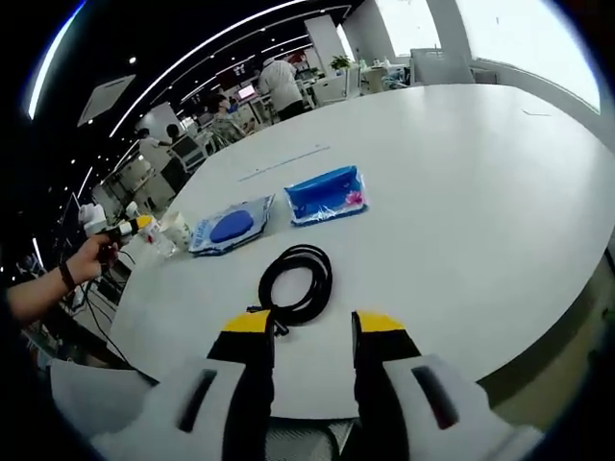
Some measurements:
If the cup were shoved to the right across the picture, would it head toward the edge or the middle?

the middle

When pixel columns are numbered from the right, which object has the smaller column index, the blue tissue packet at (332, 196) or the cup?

the blue tissue packet

